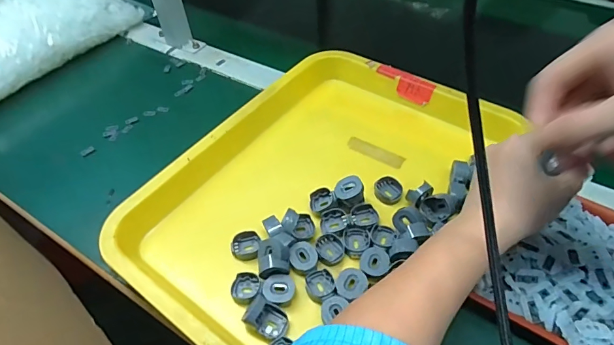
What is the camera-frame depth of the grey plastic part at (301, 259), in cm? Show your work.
Opposite edges: (303, 241), (303, 274)
Physical span across the line of sight ≈ 3.0 cm
Span in pixels = 274 − 241 = 33 px
Focal length ≈ 410 px
Distance from the camera = focal length × physical span ÷ span in pixels = 410 × 3.0 ÷ 33 = 37.3 cm
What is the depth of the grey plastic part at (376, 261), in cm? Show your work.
Opposite edges: (375, 245), (375, 277)
Physical span across the line of sight ≈ 2.9 cm
Span in pixels = 277 − 245 = 32 px
Distance from the camera = focal length × physical span ÷ span in pixels = 410 × 2.9 ÷ 32 = 37.2 cm
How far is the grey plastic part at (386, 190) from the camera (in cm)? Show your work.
Opposite edges: (387, 176), (387, 204)
Physical span across the line of sight ≈ 3.0 cm
Span in pixels = 204 − 176 = 28 px
Distance from the camera = focal length × physical span ÷ span in pixels = 410 × 3.0 ÷ 28 = 43.9 cm
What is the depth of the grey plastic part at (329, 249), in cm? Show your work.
Opposite edges: (329, 233), (329, 265)
Physical span across the line of sight ≈ 3.0 cm
Span in pixels = 265 − 233 = 32 px
Distance from the camera = focal length × physical span ÷ span in pixels = 410 × 3.0 ÷ 32 = 38.4 cm
